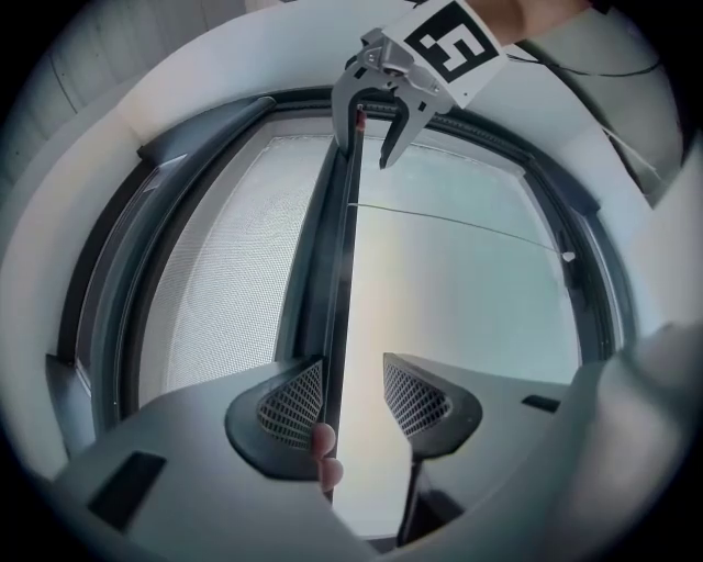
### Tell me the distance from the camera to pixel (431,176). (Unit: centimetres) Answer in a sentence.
Its depth is about 29.6cm.

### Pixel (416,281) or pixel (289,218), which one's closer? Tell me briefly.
Should be pixel (416,281).

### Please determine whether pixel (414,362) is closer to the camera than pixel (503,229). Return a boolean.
true

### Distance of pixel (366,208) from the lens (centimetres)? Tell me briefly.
About 25.5cm from the camera.

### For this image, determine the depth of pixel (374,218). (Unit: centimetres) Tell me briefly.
Roughly 24.6cm.

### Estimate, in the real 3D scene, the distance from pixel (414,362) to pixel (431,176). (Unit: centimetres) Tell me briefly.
~36.0cm

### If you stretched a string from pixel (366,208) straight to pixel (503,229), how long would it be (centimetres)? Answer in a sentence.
It comes to 27.4cm.

